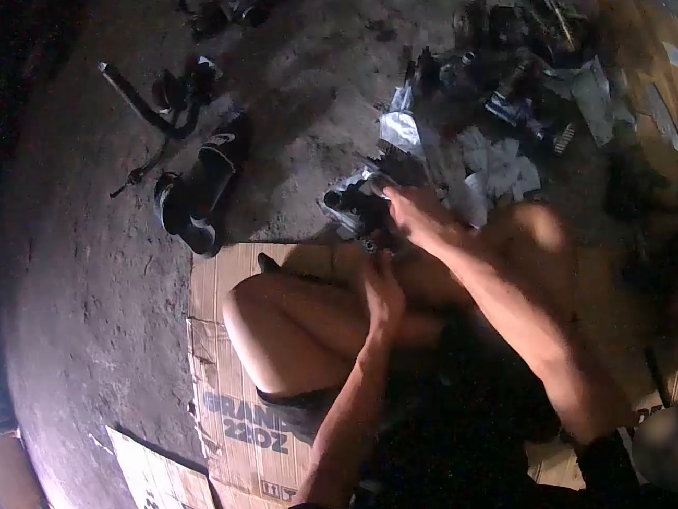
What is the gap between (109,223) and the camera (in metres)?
0.92

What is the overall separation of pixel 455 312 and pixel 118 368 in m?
1.10

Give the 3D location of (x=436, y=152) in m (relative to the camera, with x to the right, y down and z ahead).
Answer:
(0.194, -0.207, 0.604)

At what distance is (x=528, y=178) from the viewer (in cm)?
52.5

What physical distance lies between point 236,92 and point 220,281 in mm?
495

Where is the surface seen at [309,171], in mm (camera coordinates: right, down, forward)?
(-67, -183, 696)

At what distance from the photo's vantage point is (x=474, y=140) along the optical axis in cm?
56.8

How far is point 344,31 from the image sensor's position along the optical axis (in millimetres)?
696

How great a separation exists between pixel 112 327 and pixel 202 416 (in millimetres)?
479

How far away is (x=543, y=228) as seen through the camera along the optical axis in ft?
1.27

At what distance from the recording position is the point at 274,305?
0.51m

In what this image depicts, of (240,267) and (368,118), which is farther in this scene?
(240,267)

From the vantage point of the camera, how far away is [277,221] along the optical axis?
714 millimetres

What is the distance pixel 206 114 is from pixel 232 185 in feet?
0.79

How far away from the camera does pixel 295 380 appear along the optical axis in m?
0.46

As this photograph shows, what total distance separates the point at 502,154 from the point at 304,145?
0.43m

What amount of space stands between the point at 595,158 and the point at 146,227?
1167 millimetres

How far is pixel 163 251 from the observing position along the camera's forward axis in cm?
81.2

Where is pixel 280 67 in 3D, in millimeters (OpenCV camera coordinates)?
(-171, -490, 739)
